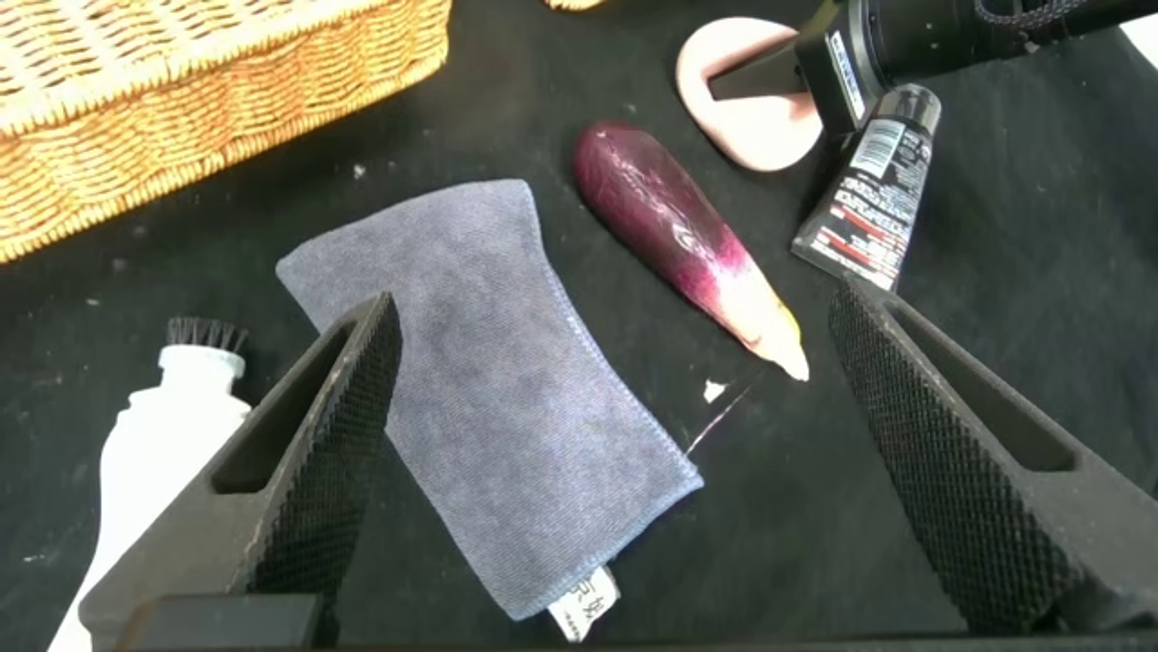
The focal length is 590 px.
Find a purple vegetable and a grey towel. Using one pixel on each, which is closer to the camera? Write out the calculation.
Purple vegetable: pixel (641, 192), depth ~ 28.4 cm
Grey towel: pixel (545, 460), depth ~ 23.4 cm
Compare the depths: 23.4 < 28.4
Closer to the camera: grey towel
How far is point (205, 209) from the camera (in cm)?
24.7
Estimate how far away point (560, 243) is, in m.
0.297
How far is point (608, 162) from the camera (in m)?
0.285
